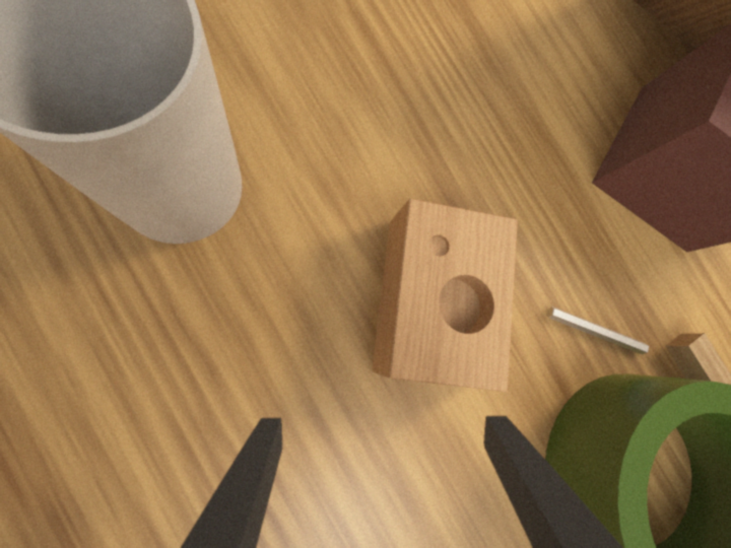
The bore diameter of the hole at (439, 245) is 1 cm.
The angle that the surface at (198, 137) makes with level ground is 90°.
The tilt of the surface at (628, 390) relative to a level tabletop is 90°.
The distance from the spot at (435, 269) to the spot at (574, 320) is 10 cm.
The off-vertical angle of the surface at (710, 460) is 0°.
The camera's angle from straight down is 14°.
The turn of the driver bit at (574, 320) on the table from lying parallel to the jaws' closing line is 20°.
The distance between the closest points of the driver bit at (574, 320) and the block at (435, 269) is 4 cm.
